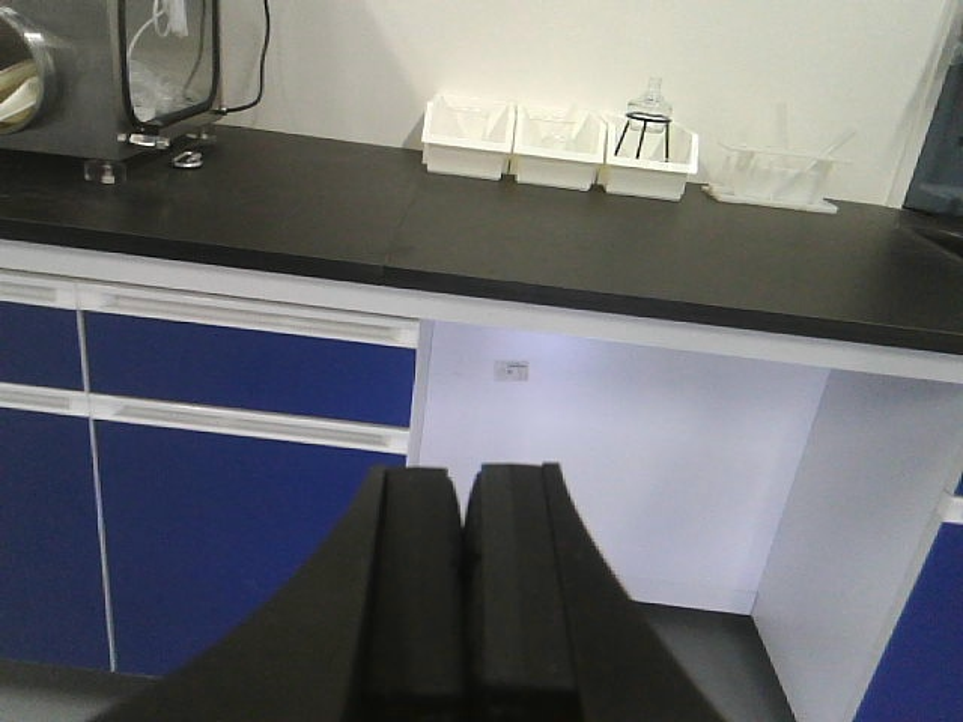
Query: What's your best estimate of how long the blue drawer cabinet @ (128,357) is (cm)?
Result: 38.2
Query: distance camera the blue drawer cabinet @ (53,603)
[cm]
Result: 104.3
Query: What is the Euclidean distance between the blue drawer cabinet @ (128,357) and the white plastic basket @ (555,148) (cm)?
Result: 78.1
